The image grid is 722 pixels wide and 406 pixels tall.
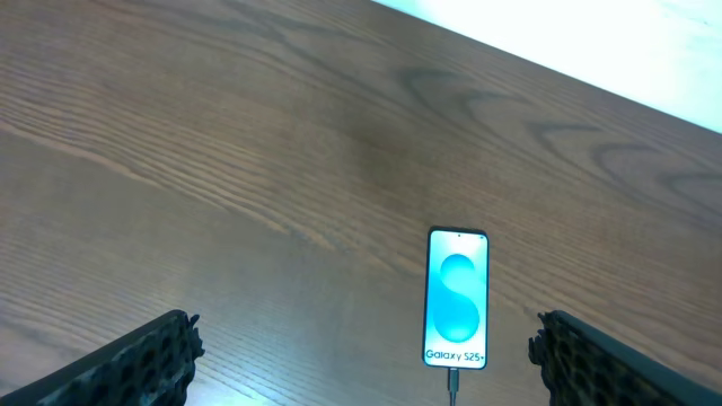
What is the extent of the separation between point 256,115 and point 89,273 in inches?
10.33

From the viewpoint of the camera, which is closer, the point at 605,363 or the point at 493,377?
the point at 605,363

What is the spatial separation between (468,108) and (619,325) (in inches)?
13.25

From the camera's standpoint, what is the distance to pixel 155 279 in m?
0.412

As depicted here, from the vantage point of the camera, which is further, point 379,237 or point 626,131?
point 626,131

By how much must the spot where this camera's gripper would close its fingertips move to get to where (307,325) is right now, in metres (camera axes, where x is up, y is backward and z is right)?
(-0.105, -0.322, -0.063)

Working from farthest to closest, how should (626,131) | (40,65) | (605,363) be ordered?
(626,131) → (40,65) → (605,363)

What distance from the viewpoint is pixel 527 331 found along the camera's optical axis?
1.448ft

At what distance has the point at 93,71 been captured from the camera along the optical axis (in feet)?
1.501

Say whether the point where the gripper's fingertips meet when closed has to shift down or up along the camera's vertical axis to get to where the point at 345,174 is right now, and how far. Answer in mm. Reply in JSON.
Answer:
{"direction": "up", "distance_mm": 70}

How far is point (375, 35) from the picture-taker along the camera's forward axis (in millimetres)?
509

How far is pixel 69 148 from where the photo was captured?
43.3 cm

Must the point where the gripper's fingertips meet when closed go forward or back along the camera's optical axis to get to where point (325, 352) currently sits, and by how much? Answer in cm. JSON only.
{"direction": "forward", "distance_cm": 31.8}

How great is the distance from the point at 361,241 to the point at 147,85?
33.6 cm

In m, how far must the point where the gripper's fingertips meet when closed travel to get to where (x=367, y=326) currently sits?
0.346

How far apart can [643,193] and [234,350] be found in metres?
0.565

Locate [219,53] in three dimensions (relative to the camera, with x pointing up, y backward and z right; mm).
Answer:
(197, -480, -190)

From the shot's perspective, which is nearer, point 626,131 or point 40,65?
point 40,65

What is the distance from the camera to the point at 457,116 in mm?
494

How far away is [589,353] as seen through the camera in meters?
0.073

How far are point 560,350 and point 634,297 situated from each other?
0.495m

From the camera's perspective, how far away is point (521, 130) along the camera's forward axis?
0.500m

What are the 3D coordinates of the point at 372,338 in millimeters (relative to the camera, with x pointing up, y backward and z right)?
(-156, -422, 10)

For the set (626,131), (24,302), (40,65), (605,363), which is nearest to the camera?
(605,363)

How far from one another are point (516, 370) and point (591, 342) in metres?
0.415

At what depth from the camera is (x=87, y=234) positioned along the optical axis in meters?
0.415

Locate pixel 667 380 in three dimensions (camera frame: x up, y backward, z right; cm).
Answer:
(-3.1, -6.3, 5.2)
